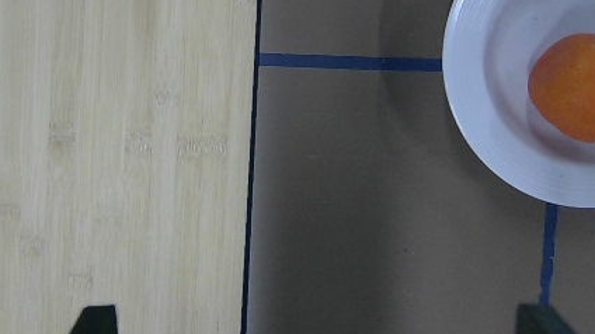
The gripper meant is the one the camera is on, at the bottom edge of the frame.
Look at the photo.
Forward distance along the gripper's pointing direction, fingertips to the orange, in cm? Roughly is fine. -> 30
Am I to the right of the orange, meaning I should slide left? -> no
